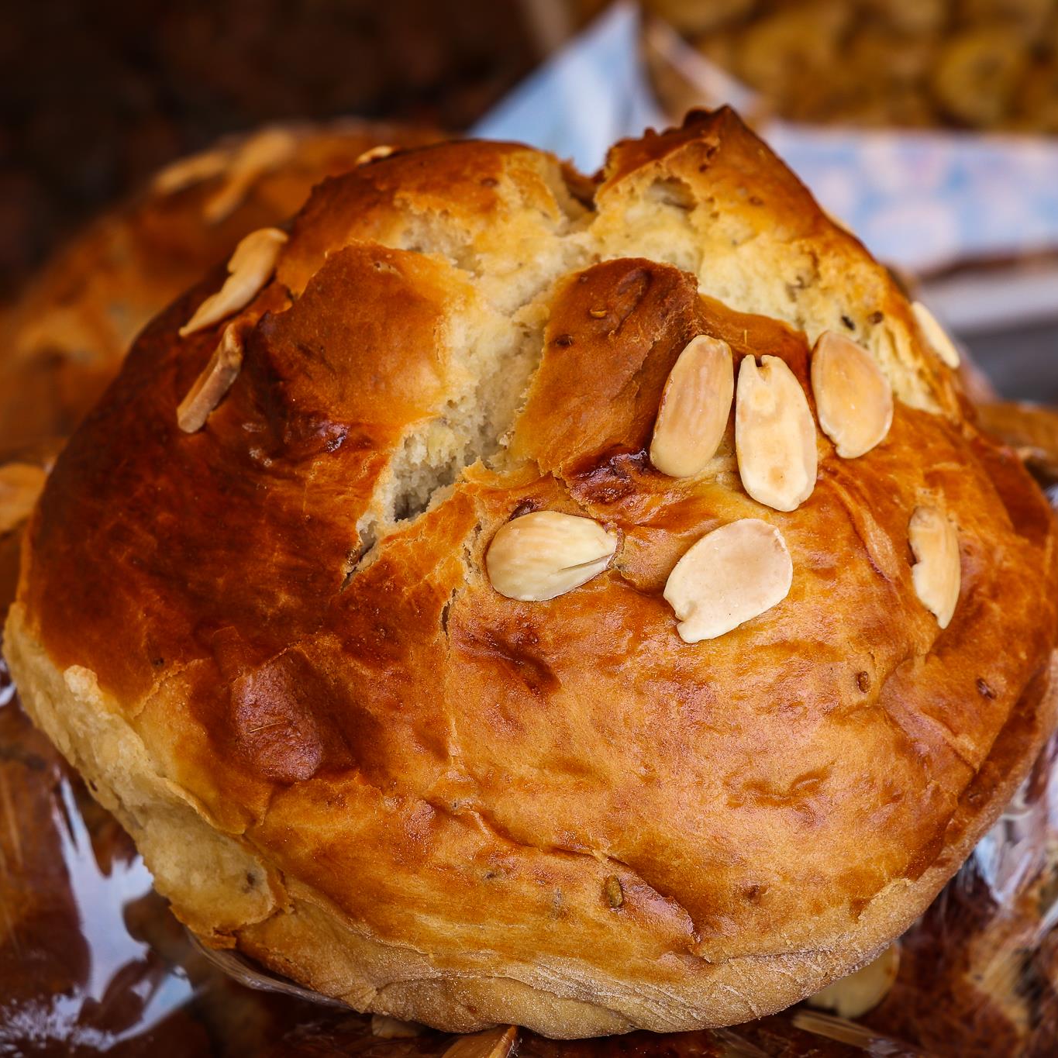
is the round bread loaf located at column 546, row 595 further away than 7 in from cam yes
Can you tell how far the whole almond located at column 773, row 435 is from the camera? Answer in inches. In this image, the depth of the whole almond located at column 773, row 435 is roughly 12.4 in.
What's the straight distance from the whole almond located at column 773, row 435 over to the round bread loaf located at column 546, row 595? Answer in inches. The distance from the whole almond located at column 773, row 435 to the round bread loaf located at column 546, row 595 is 1.7 in.
What depth does the camera see pixel column 838, row 368 at? Answer in inches. From the viewpoint of this photo, pixel column 838, row 368 is 12.9 in away.
Say the depth of pixel column 832, row 892. Answer in inches. The distance from the camera to pixel column 832, row 892 is 12.2 in.
Along the viewing direction, how far away is pixel column 930, row 832? Answer in inches. From the lens, pixel column 930, row 832 is about 12.5 in away.
